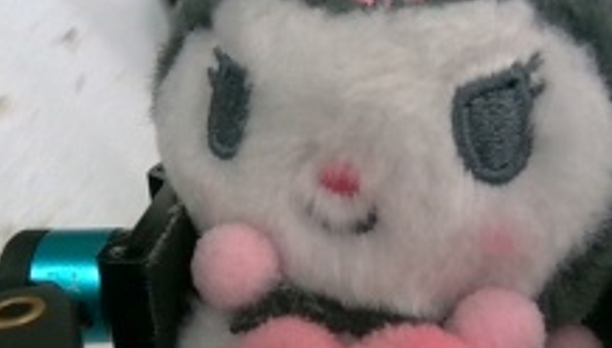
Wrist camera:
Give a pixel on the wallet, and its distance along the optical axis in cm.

I can't see the wallet here.

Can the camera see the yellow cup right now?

no

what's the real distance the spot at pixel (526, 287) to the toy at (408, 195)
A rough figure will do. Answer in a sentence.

The segment joining the spot at pixel (526, 287) and the toy at (408, 195) has a length of 2 cm.

